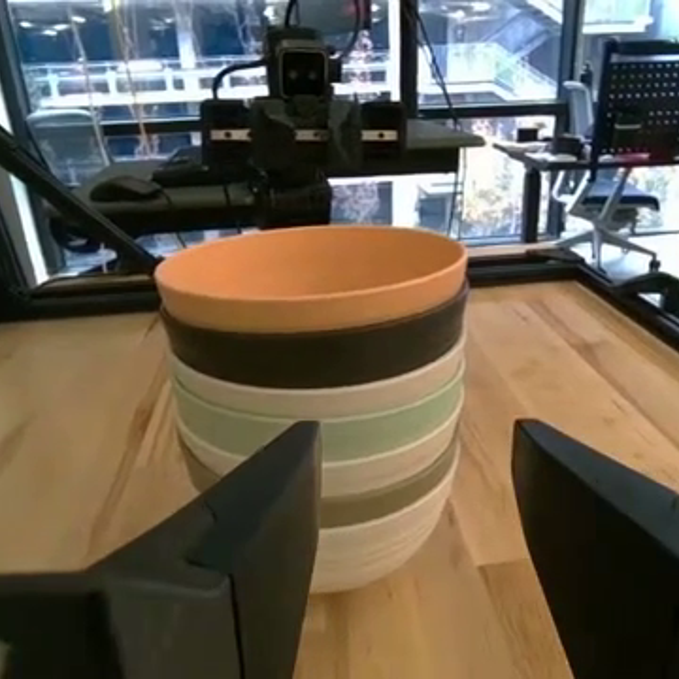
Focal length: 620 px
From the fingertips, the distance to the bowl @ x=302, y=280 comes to 10 in.
